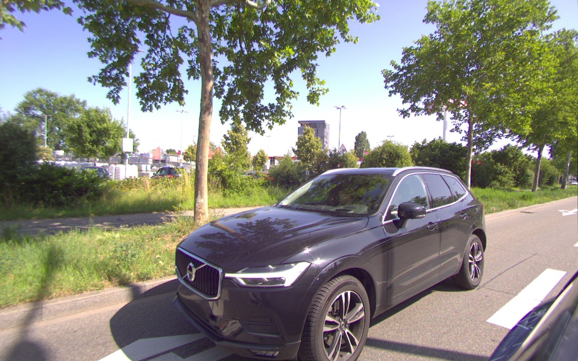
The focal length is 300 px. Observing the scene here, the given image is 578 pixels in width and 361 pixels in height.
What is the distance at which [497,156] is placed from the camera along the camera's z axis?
1819 inches

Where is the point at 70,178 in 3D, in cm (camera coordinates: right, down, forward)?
(-760, 6, 1057)

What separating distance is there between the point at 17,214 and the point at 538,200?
24456 mm

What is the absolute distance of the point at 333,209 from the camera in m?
4.68

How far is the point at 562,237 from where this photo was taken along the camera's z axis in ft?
25.5

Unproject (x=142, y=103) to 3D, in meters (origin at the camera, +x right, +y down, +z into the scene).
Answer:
(-4.27, -2.12, 8.96)

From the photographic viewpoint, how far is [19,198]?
33.3 ft

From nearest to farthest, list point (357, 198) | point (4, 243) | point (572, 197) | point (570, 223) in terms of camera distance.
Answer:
point (357, 198), point (4, 243), point (570, 223), point (572, 197)

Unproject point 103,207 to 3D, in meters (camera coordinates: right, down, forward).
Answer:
(-6.48, 1.05, 10.66)

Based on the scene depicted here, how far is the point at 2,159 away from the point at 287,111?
994cm

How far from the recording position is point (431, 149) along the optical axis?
25.7 meters

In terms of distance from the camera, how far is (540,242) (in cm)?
714

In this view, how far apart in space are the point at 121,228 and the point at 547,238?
421 inches

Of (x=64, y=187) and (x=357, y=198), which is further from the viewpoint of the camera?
(x=64, y=187)

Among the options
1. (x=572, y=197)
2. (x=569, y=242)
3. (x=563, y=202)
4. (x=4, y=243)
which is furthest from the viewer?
(x=572, y=197)

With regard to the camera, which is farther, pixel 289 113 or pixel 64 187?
pixel 64 187

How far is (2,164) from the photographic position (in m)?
10.0

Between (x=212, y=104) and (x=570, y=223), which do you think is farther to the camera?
(x=570, y=223)

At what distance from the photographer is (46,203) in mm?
10329

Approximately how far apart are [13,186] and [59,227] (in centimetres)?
399

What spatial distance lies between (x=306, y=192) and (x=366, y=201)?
873mm

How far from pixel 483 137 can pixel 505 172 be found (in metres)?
21.1

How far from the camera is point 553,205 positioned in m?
17.5
